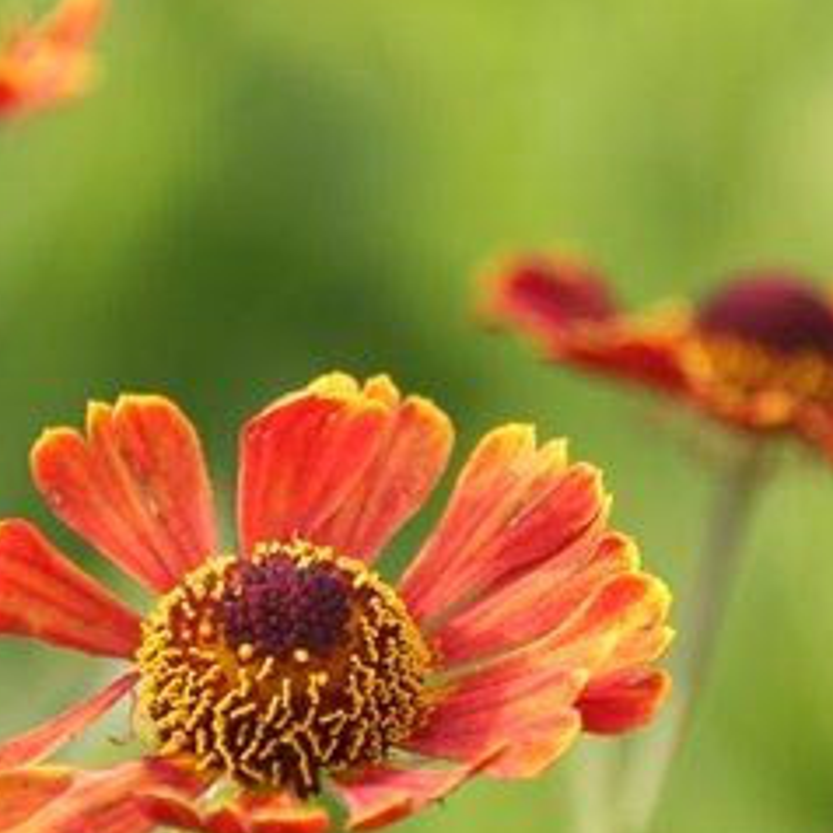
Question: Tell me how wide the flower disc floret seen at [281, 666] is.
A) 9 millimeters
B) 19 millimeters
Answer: B

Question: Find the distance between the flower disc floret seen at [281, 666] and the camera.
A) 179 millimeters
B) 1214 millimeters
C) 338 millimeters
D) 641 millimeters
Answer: C

